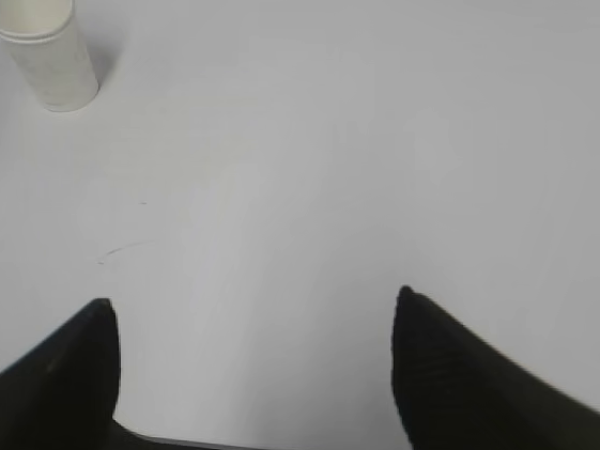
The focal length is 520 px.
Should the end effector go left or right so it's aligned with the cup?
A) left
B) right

A)

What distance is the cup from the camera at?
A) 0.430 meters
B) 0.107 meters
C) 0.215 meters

A)

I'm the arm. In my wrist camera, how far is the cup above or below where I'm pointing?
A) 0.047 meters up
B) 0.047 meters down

A)

